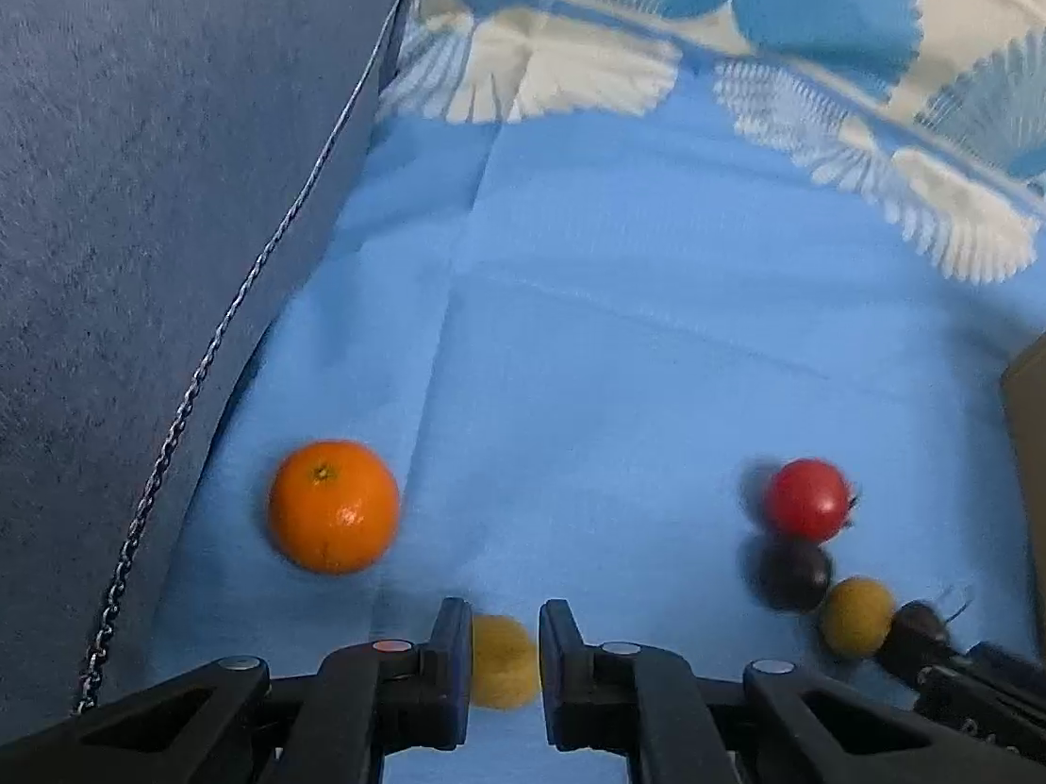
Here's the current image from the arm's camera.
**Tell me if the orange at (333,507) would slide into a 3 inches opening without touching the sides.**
yep

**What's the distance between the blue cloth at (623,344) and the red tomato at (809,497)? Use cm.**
9.4 centimeters

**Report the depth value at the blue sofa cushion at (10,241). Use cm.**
9.8 centimeters

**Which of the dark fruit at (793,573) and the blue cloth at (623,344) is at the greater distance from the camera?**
the blue cloth

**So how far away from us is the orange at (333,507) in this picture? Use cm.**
19.0 centimeters

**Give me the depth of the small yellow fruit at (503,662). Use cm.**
18.4 centimeters

